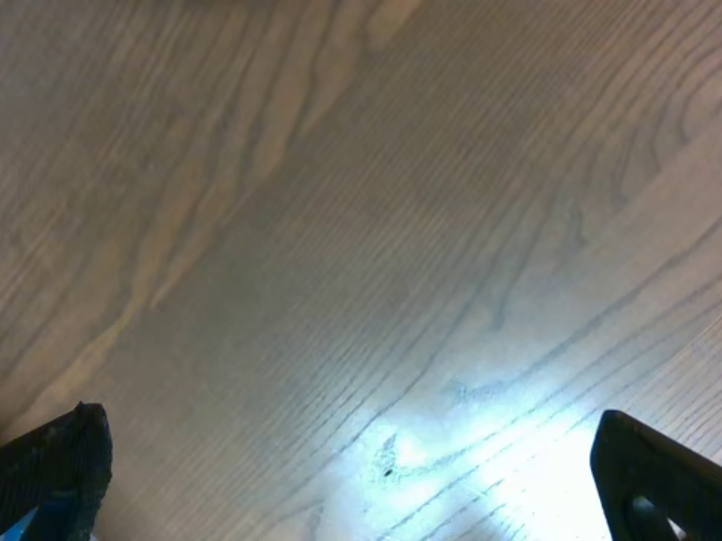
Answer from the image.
Q1. Relative to the spot at pixel (533, 30), how far back does the spot at pixel (149, 480) sit?
A1. 5.5cm.

